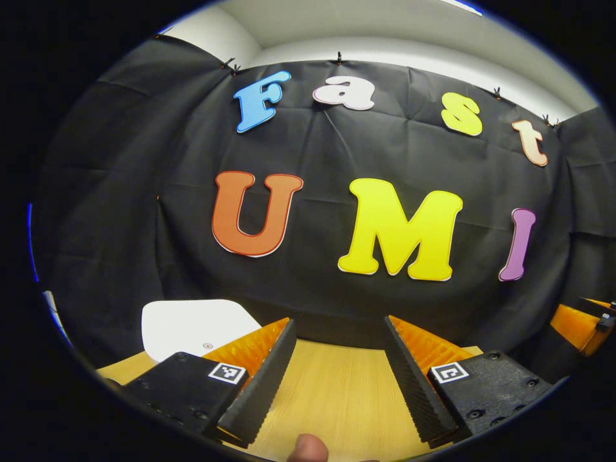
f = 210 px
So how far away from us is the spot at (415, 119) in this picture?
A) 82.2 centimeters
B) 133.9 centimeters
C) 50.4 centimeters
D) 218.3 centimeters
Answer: C
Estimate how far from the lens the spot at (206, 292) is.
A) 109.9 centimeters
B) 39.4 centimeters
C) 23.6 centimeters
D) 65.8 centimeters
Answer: D
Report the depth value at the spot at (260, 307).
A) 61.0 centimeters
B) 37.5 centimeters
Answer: A
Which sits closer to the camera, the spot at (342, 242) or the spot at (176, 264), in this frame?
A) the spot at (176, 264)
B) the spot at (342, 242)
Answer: B
